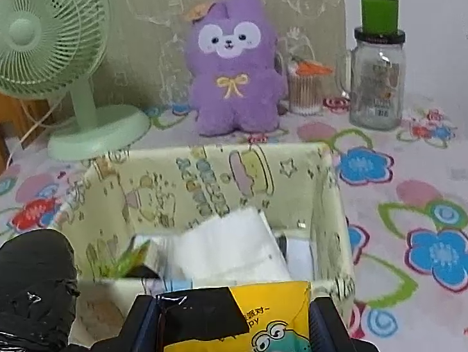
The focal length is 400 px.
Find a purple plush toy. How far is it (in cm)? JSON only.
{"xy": [238, 87], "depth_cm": 52.6}
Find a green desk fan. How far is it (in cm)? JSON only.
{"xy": [35, 6], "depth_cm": 38.4}
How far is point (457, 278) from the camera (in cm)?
29.8
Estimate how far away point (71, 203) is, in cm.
27.4
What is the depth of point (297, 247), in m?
0.339
